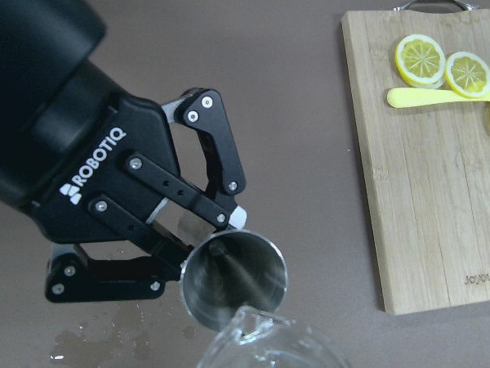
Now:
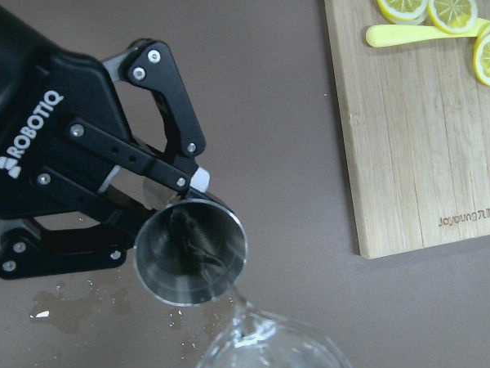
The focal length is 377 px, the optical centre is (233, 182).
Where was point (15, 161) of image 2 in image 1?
[78, 189]
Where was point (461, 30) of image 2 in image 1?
[478, 95]
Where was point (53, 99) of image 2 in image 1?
[117, 135]
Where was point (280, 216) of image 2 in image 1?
[304, 266]
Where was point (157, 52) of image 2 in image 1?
[210, 99]
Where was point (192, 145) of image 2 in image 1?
[233, 183]
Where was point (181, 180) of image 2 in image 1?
[221, 216]
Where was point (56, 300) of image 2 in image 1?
[78, 341]
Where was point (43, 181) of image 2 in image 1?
[100, 209]
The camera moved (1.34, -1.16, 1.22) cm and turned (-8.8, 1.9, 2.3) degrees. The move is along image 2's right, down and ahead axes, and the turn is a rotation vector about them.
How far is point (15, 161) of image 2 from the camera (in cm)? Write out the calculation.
Same point in image 1: (78, 189)
Lens distortion: small
Corrected for the turn = (78, 189) rotated by (8.8, -1.9, -2.3) degrees = (61, 137)
Parallax in x = 61 − 15 = 46 px
Pixels from centre = 61 − 233 = -172 px
Depth = (focal length × move right − pixels from centre × move ahead) / parallax = (377 × 1.34 − (-172) × 1.22) / 46 = (505.18 − (-209.84)) / 46 = 715.02 / 46 = 15.5 cm
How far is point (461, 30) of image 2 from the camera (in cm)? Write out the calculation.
Same point in image 1: (478, 95)
Lens distortion: small
Corrected for the turn = (478, 95) rotated by (8.8, -1.9, -2.3) degrees = (467, 24)
Parallax in x = 467 − 461 = 6 px, too small to triangulate
Estimated depth ≈ 39.0 cm
